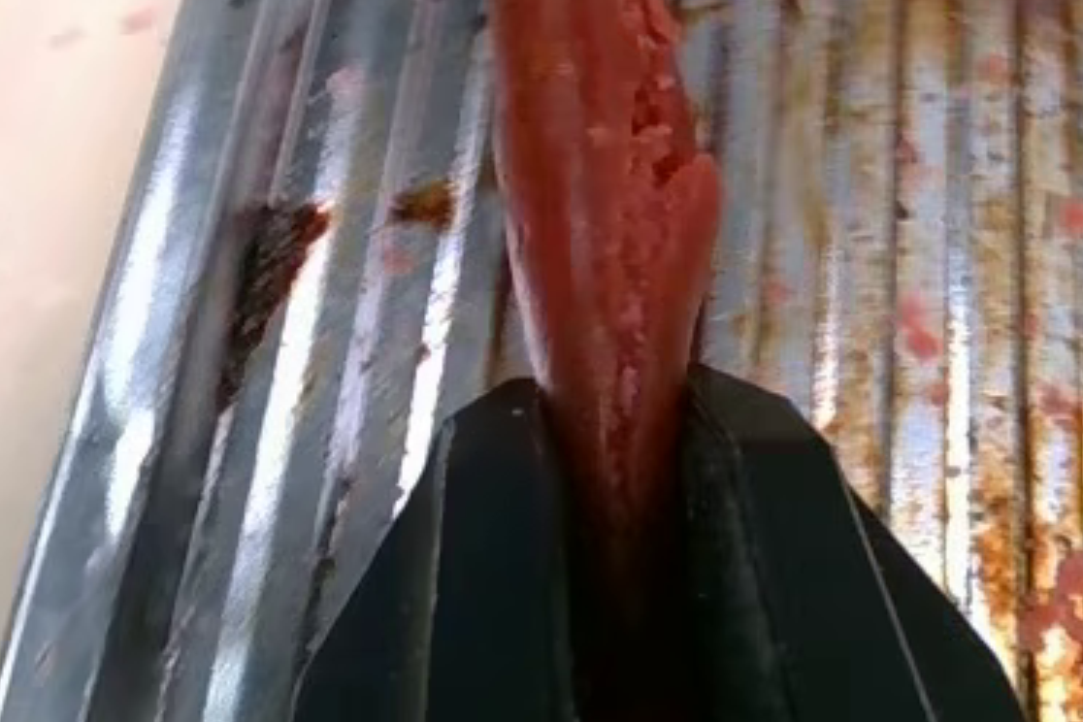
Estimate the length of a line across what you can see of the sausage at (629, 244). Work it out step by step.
True size ≈ 1.7 cm
Edges: (513, 261), (714, 232)
Apparent size = sqrt((714 - 513)^2 + (261 - 232)^2) = 203 px
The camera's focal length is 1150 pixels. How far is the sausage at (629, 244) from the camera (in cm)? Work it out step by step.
Depth = focal length * true size / apparent size = 1150 * 1.7 / 203 = 9.6 cm
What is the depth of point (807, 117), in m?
0.12
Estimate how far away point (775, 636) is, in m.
0.06
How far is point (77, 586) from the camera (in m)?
0.10
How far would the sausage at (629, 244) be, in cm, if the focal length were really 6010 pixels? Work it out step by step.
Depth = focal length * true size / apparent size = 6010 * 1.7 / 203 = 50.3 cm
